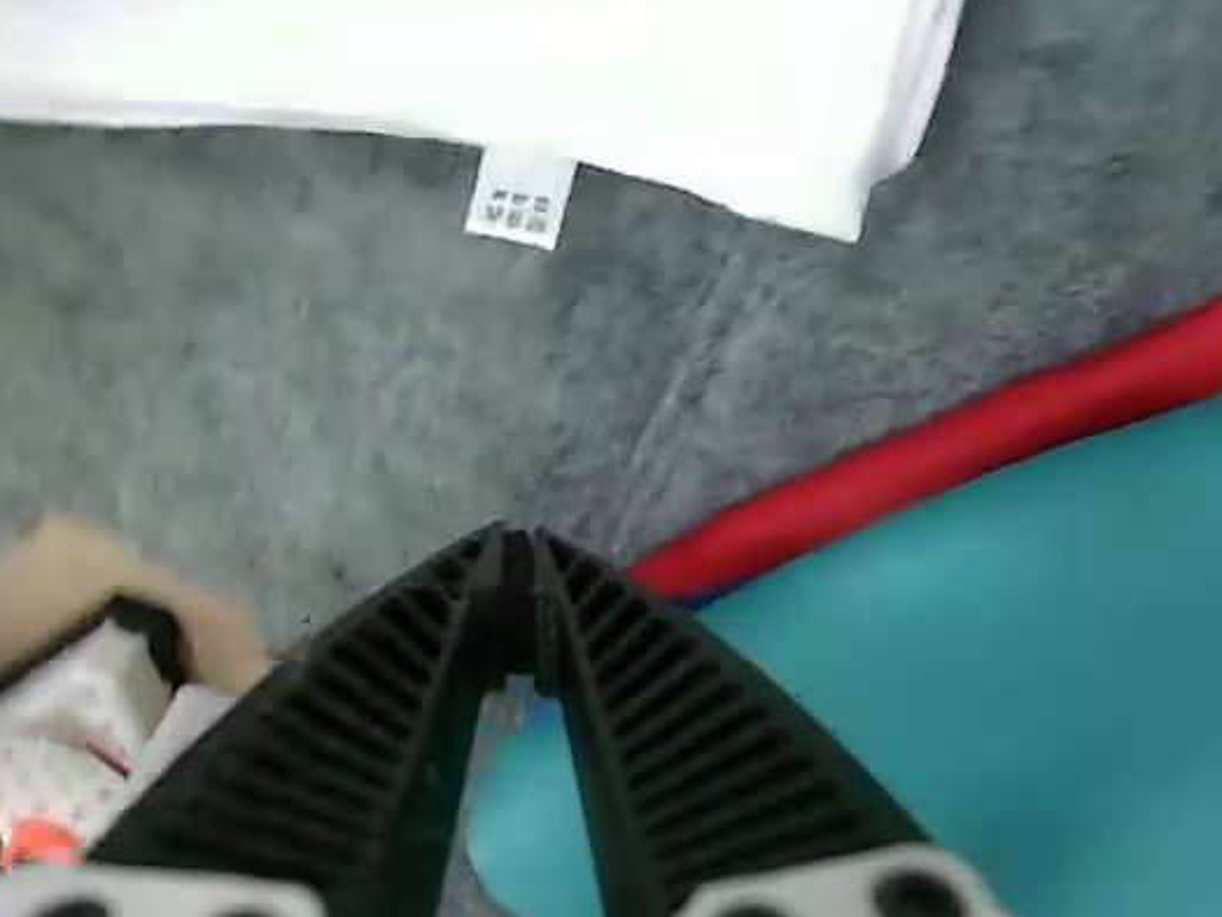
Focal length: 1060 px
How wide is the small sewn label where the fingers would close on it? I need it in millimetres. Digits only.
16

